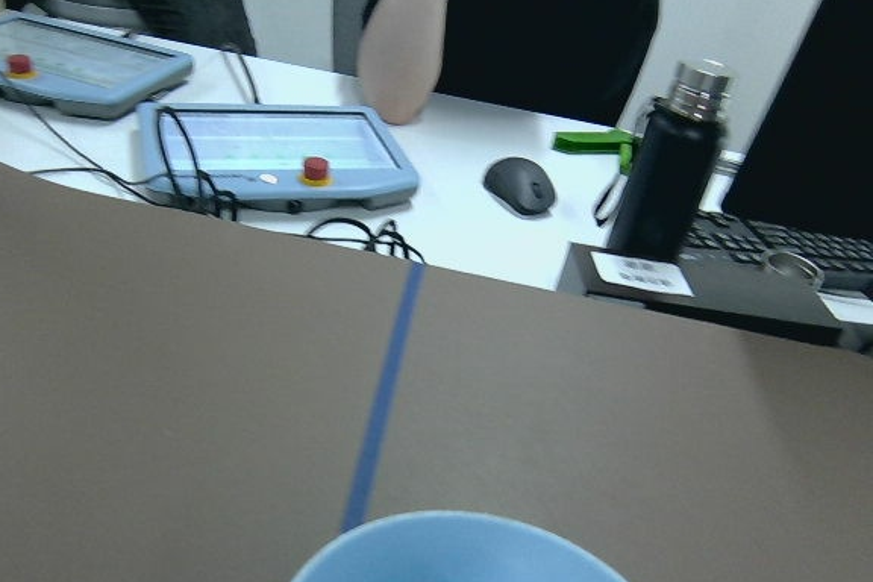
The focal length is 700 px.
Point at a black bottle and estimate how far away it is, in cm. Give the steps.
Position in the image: (679, 150)
Endpoints: (640, 257), (710, 61)
Apparent size = sqrt((710 - 640)^2 + (257 - 61)^2) = 208 px
True size: about 16.8 cm
Depth = focal length * true size / apparent size = 700 * 16.8 / 208 = 56.5 cm
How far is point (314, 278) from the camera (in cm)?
52.8
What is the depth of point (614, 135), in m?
0.954
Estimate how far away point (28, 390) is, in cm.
40.8
